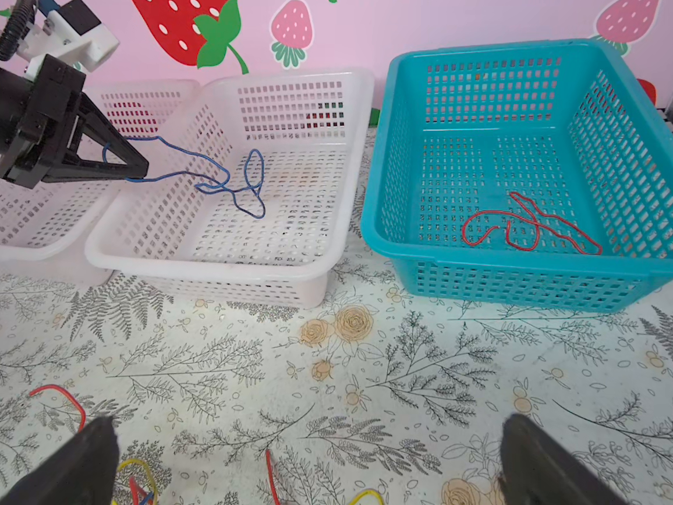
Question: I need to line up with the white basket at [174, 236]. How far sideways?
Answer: Left by 6.5 inches.

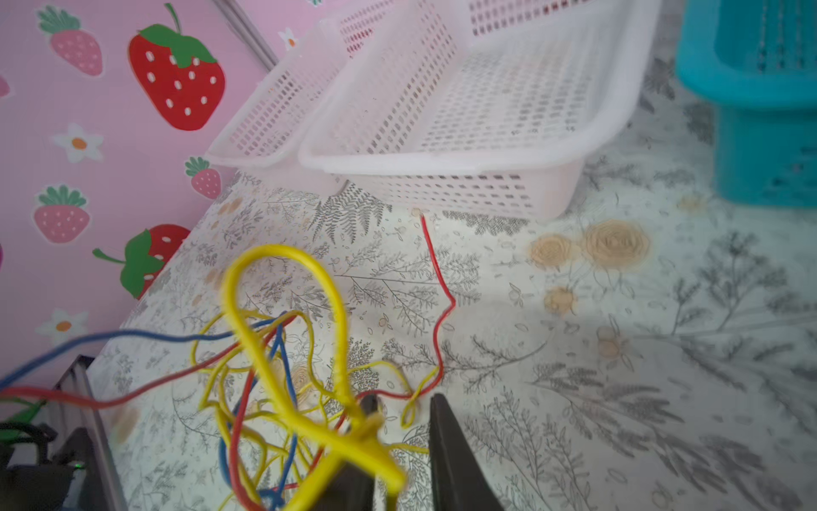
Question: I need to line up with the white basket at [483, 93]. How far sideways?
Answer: Right by 4.1 inches.

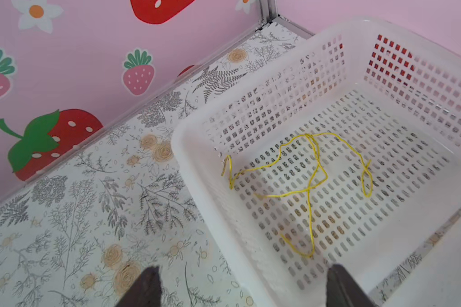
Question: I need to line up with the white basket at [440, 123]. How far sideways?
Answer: Right by 10.7 inches.

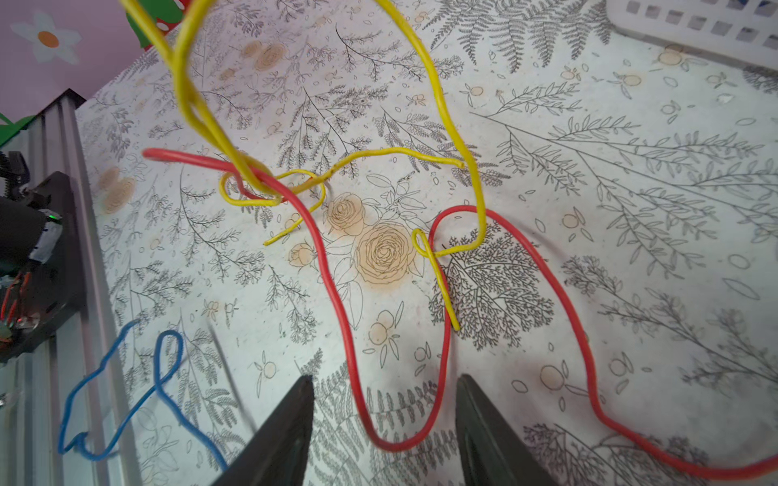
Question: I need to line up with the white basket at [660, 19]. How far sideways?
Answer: Right by 6.1 inches.

